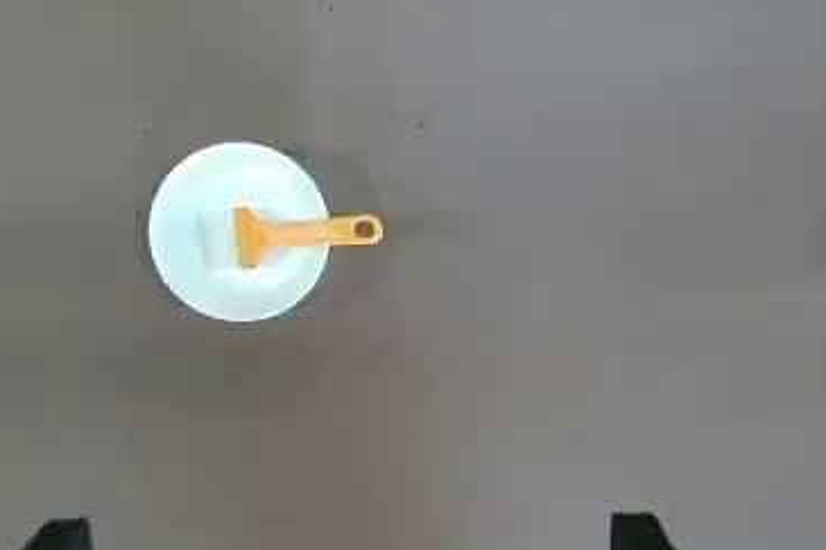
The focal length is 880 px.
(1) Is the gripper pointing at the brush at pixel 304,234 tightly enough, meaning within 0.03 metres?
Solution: No
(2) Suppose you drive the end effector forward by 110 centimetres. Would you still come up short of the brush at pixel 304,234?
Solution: No
